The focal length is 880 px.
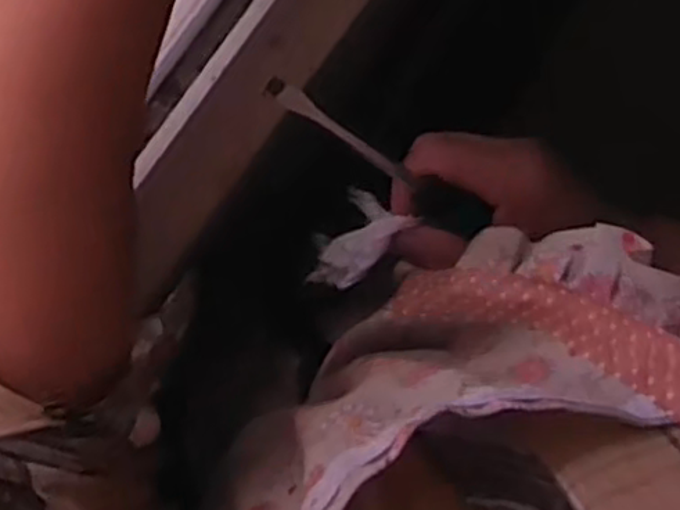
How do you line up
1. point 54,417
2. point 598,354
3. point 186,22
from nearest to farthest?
1. point 54,417
2. point 598,354
3. point 186,22

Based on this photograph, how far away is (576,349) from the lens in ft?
1.11

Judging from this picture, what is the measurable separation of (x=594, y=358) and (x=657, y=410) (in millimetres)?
40

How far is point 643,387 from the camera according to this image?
302 mm

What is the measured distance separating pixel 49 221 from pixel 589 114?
1453 millimetres

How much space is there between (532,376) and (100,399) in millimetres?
158

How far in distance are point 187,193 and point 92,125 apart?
152mm

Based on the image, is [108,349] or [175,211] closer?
[108,349]

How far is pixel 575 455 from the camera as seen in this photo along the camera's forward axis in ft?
0.96

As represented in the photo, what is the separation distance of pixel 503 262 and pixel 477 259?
0.040 ft

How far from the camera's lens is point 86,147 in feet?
0.92

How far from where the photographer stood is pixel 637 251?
31.5 cm

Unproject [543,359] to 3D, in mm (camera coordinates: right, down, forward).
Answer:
(79, 41, 342)

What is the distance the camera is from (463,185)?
398 mm

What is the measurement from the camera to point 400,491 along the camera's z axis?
0.30 m

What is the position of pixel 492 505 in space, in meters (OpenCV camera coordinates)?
(0.048, 0.079, 0.276)

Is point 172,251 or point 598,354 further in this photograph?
point 172,251

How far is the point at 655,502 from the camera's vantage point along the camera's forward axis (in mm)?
261

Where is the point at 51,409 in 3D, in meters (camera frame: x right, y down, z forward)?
(-0.087, 0.047, 0.273)

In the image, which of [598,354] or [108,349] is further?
[598,354]

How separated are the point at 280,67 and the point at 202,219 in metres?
0.09

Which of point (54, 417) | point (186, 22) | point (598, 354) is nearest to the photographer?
point (54, 417)

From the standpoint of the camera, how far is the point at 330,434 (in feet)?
0.99
